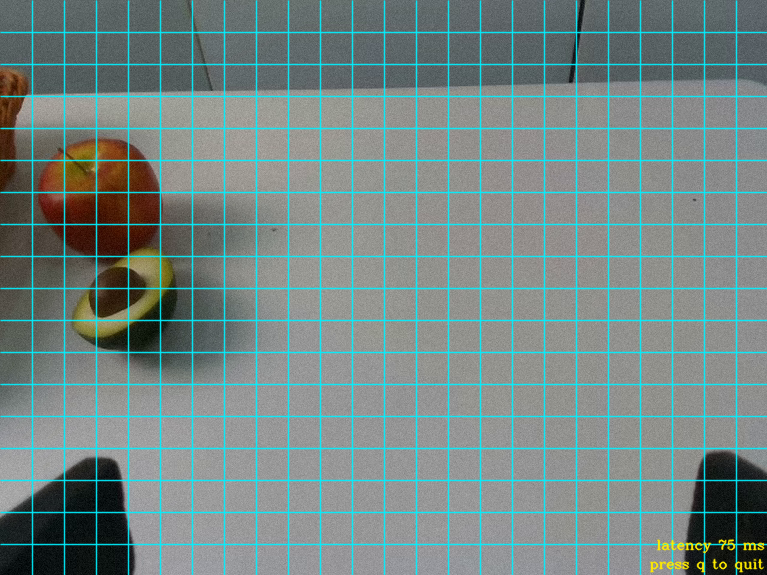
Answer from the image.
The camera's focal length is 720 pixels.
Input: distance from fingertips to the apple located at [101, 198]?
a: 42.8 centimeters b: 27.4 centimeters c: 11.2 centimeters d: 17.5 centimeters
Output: a
